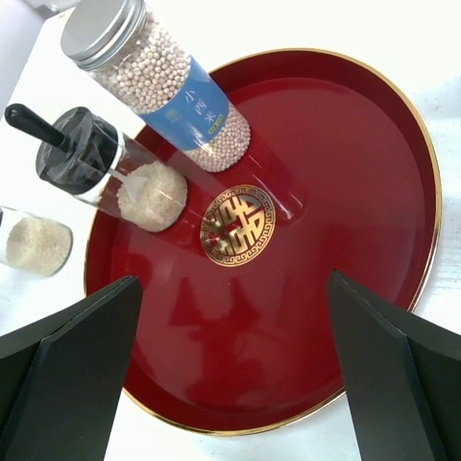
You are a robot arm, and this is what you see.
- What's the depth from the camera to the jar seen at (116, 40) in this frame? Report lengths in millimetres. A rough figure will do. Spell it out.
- two hundred twelve millimetres
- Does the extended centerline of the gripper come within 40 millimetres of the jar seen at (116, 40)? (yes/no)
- no
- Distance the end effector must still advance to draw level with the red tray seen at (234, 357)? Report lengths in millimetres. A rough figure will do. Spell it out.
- twenty-four millimetres
